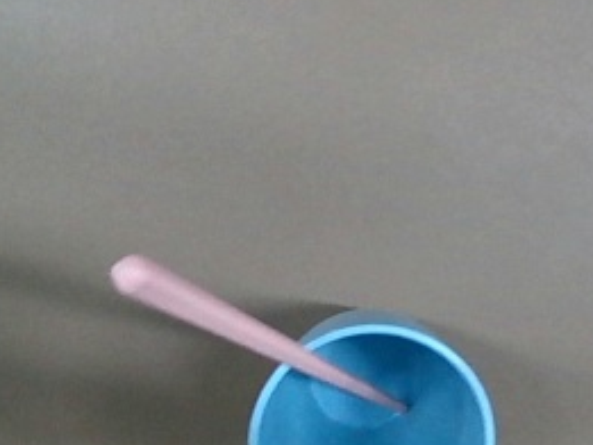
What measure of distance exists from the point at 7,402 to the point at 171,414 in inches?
2.63

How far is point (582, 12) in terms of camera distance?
37.0cm

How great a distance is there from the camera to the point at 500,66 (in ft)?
1.225

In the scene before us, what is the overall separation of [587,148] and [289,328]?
15.2cm

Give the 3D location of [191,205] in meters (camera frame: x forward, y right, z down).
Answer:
(0.383, -0.042, -0.007)

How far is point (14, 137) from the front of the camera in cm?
38.5

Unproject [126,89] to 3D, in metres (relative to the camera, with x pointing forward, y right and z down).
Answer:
(0.382, -0.069, -0.055)

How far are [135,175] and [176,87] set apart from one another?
0.133 ft

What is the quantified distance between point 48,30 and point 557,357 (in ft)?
0.841

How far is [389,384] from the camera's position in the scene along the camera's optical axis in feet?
1.195

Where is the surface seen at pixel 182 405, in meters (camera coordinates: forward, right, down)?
(0.387, -0.047, 0.078)

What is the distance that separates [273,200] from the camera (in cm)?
38.1

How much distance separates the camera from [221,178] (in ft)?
1.252

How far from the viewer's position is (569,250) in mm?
376

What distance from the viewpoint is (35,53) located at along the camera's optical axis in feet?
1.256

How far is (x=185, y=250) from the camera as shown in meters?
0.384

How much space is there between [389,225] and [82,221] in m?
0.127

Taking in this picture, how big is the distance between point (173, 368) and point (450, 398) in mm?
124
